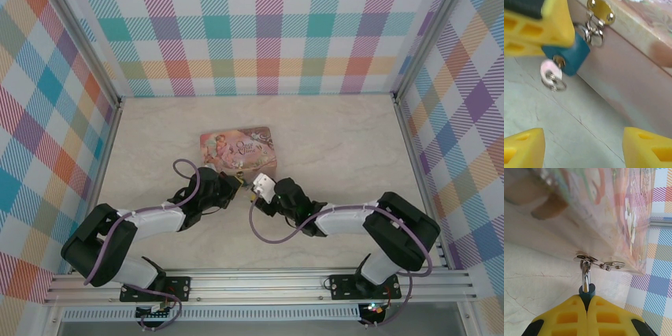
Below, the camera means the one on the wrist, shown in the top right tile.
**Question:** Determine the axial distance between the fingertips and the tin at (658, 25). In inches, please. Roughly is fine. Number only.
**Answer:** 2

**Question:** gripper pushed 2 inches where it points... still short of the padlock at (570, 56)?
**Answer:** nope

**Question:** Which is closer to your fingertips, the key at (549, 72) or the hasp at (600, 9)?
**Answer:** key

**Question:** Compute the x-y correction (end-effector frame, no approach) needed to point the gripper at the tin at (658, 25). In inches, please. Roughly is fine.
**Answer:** right by 2 / up by 2

